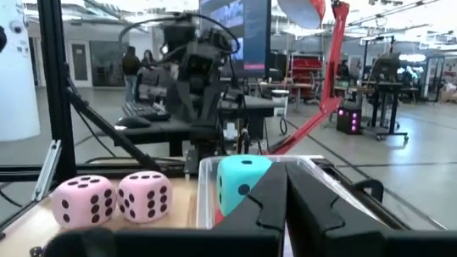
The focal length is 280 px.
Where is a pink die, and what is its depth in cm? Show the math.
Location: (145, 191)
Endpoints: (118, 197), (171, 197)
Span in pixels = 171 - 118 = 53 px
Actual span ≈ 9.9 cm
Distance = focal length * actual span / span in pixels = 280 * 9.9 / 53 = 52.3 cm
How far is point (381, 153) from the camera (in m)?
3.84
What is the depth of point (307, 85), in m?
5.80
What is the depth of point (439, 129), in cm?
525.9
